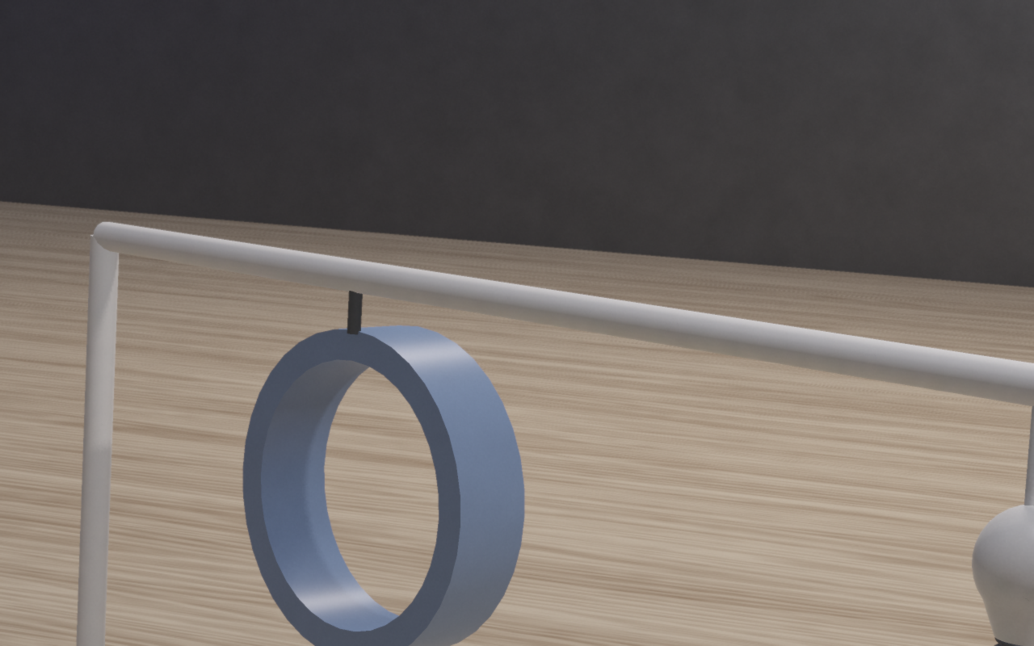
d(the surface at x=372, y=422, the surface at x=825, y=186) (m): 1.8
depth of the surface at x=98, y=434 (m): 0.7
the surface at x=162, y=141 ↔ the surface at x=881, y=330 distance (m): 1.5
